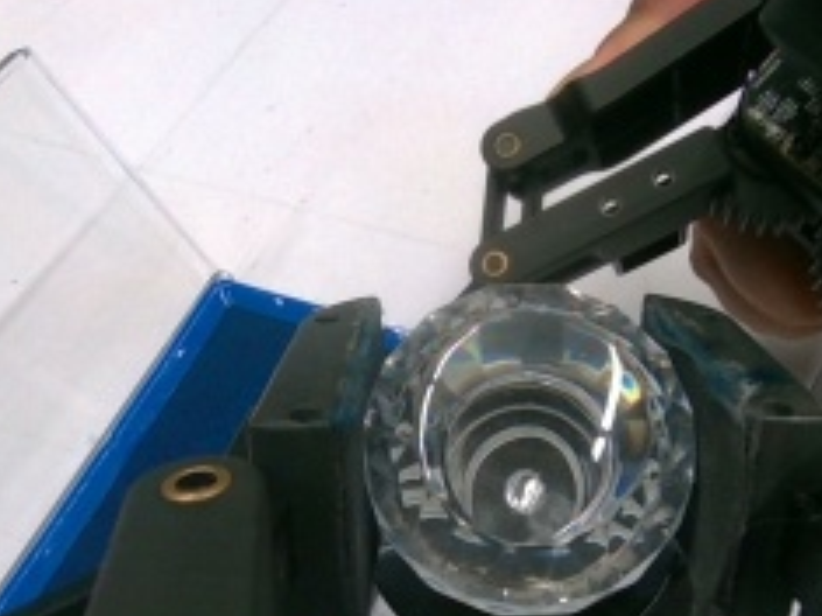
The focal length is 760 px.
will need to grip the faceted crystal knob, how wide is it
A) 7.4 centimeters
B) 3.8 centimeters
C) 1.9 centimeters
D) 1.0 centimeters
B) 3.8 centimeters
